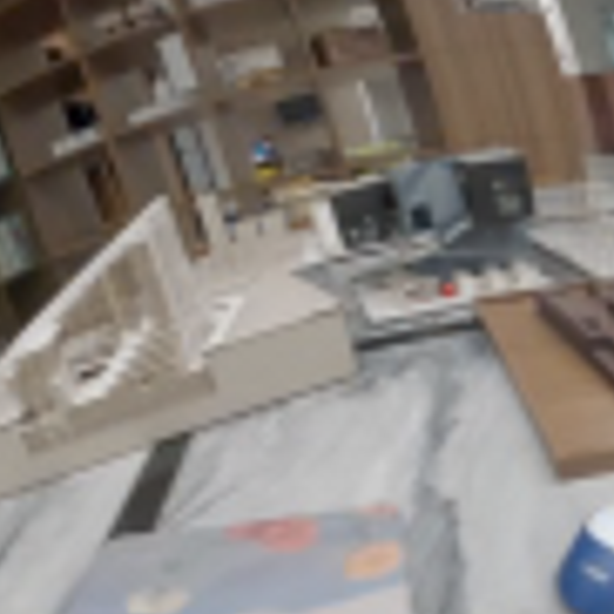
Looking through the camera, the point at <91, 145> is about 2921 mm away.
In this image, the depth of the point at <286, 300> is roughly 756 mm.
The vector from the laptop at <435, 205> to the marble-patterned table at <3, 610> has a length of 770 mm.
Comparing how far the marble-patterned table at <3, 610> and the laptop at <435, 205> are from the camera, the nearer is the marble-patterned table.
The distance separating the grey mouse mat at <239, 556> and the point at <111, 327> is roughly 448 mm.
